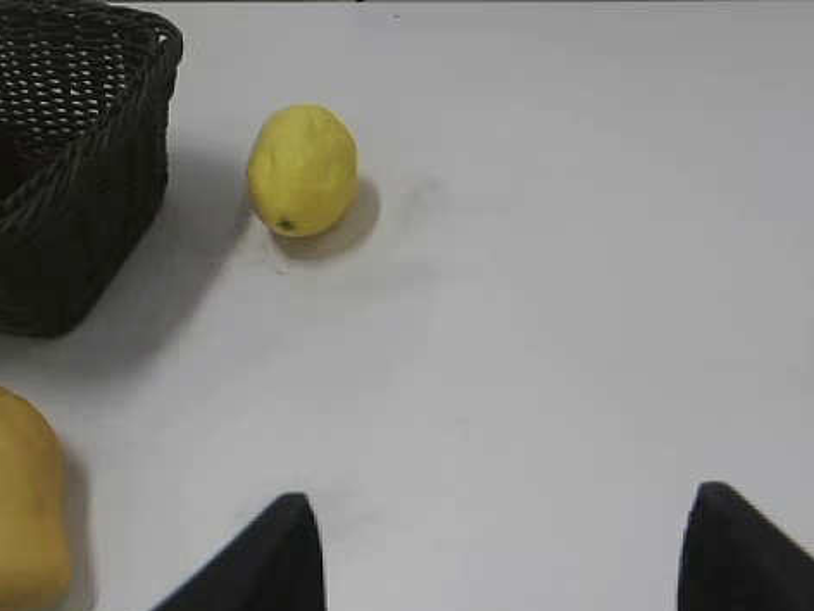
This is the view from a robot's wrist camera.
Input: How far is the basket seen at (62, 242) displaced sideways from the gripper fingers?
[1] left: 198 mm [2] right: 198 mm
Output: [1]
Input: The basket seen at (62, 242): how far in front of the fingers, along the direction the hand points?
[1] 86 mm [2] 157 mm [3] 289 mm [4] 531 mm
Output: [3]
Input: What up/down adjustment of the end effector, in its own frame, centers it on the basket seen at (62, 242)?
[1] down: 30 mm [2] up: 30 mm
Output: [1]
